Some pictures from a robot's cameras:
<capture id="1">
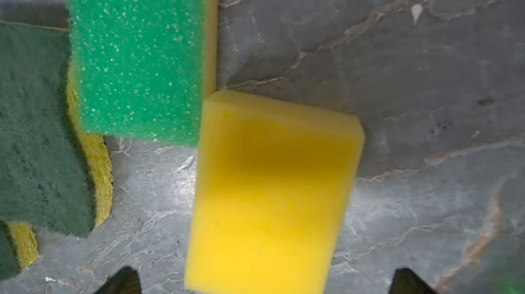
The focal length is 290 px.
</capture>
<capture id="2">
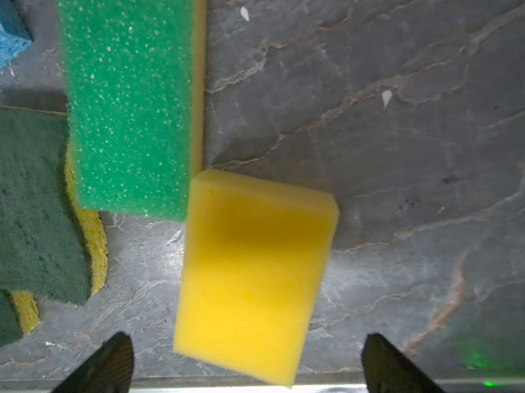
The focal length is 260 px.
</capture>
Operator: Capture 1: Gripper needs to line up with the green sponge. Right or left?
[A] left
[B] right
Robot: A
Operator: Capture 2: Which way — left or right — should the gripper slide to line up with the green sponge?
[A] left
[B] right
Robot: A
